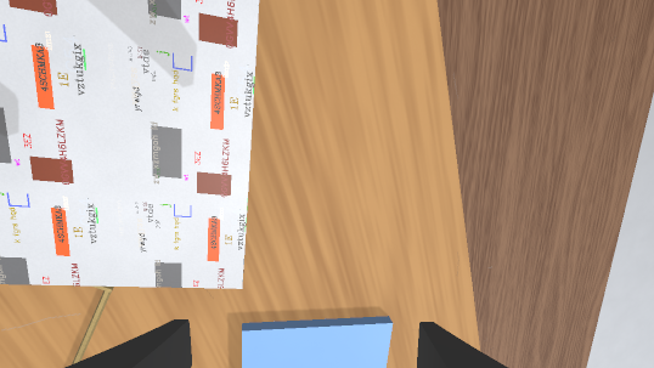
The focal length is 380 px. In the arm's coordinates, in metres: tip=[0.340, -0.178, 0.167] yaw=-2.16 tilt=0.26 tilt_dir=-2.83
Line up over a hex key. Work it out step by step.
Hex key: pixel (92, 322)
Spot straight below the gripper: (284, 233)
Gap right in the picture ~ -0.101 m
Gap up in the picture ~ -0.042 m
Picture right, in the arm's axes = (cos(yaw), sin(yaw)) = (cos(-2.16), sin(-2.16)) = (-0.556, -0.831)
Picture up, in the arm's axes = (-sin(yaw), cos(yaw)) = (0.831, -0.556)
Move = gap right * picture right + gap up * picture up = -0.101 * (-0.556, -0.831) + (-0.042) * (0.831, -0.556) = (0.021, 0.107) m
New position = tip + move = (0.340, -0.178) + (0.021, 0.107) = (0.361, -0.071) m
Length of the move = sqrt(0.021**2 + 0.107**2) = 0.109 m
Lined up before the move (within 0.02 m)? 0.109 >= 0.02, so no
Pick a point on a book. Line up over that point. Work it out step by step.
Book: pixel (105, 114)
Spot straight below the gripper: (284, 233)
Gap right in the picture ~ -0.065 m
Gap up in the picture ~ 0.063 m
Picture right, in the arm's axes = (cos(yaw), sin(yaw)) = (cos(-2.16), sin(-2.16)) = (-0.556, -0.831)
Picture up, in the arm's axes = (-sin(yaw), cos(yaw)) = (0.831, -0.556)
Move = gap right * picture right + gap up * picture up = -0.065 * (-0.556, -0.831) + 0.063 * (0.831, -0.556) = (0.088, 0.019) m
New position = tip + move = (0.340, -0.178) + (0.088, 0.019) = (0.428, -0.159) m
Length of the move = sqrt(0.088**2 + 0.019**2) = 0.090 m
Lined up before the move (within 0.02 m)? 0.090 >= 0.02, so no
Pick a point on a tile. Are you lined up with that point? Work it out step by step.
Tile: pixel (314, 364)
Spot straight below the gripper: (284, 233)
Gap right in the picture ~ 0.014 m
Gap up in the picture ~ -0.084 m
Picture right, in the arm's axes = (cos(yaw), sin(yaw)) = (cos(-2.16), sin(-2.16)) = (-0.556, -0.831)
Picture up, in the arm's axes = (-sin(yaw), cos(yaw)) = (0.831, -0.556)
Move = gap right * picture right + gap up * picture up = 0.014 * (-0.556, -0.831) + (-0.084) * (0.831, -0.556) = (-0.078, 0.035) m
New position = tip + move = (0.340, -0.178) + (-0.078, 0.035) = (0.262, -0.143) m
Length of the move = sqrt((-0.078)**2 + 0.035**2) = 0.085 m
Lined up (within 0.02 m)? 0.085 >= 0.02, so no
